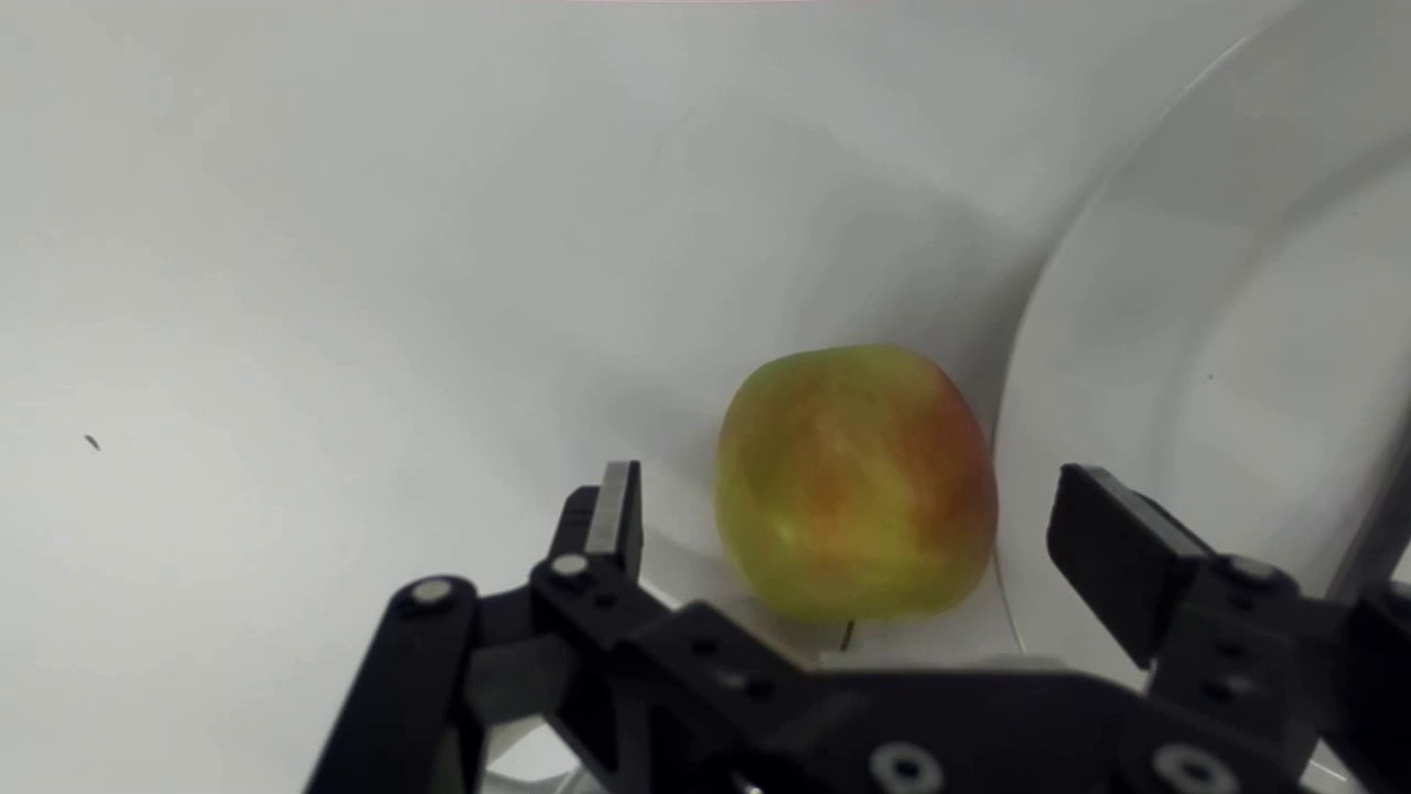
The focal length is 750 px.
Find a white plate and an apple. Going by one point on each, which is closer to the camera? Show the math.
White plate: pixel (1213, 362), depth ~ 19.2 cm
Apple: pixel (854, 470), depth ~ 16.4 cm
Compare the depths: 16.4 < 19.2
Closer to the camera: apple
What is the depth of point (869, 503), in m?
0.164
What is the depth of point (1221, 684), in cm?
8.3
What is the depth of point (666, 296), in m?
0.229
